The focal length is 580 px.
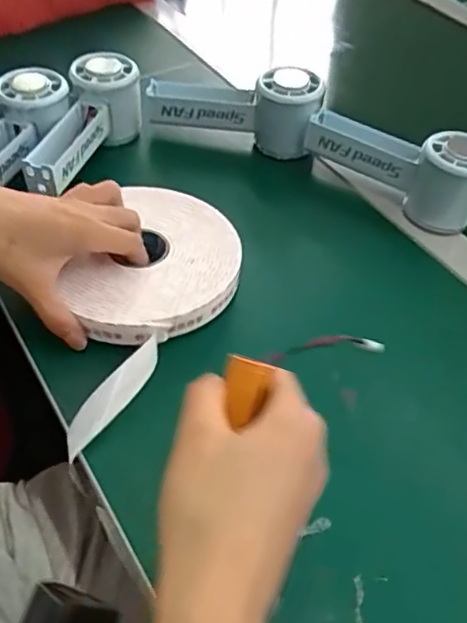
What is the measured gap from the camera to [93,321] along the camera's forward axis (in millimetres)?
360

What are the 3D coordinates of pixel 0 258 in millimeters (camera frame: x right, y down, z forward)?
(-135, -30, 336)

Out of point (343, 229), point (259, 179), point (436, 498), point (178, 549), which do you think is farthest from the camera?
point (259, 179)

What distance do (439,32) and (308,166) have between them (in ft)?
1.310

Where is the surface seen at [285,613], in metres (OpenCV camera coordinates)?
(0.025, 0.144, 0.269)

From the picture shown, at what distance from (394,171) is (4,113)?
315mm

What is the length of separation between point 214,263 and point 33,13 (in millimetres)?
439

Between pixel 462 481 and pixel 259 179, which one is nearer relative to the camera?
pixel 462 481

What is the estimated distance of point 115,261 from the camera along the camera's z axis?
0.395 meters

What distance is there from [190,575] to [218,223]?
28.6 centimetres

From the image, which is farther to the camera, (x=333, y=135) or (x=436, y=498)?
(x=333, y=135)

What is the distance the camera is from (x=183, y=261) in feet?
1.314

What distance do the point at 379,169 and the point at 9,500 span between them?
0.401m

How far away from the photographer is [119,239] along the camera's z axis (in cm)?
38.1

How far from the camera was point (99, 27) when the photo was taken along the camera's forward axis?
67.9 centimetres

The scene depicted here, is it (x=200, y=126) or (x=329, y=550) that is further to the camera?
(x=200, y=126)

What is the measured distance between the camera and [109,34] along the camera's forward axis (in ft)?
2.223

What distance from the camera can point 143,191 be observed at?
45.2 centimetres

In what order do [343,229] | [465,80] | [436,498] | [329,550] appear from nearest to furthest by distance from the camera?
1. [329,550]
2. [436,498]
3. [343,229]
4. [465,80]

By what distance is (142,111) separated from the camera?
1.738 ft

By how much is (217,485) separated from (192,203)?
28.4 cm

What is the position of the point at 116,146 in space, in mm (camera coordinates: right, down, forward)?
(-105, -147, 527)

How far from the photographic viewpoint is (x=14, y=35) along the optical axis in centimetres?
64.9
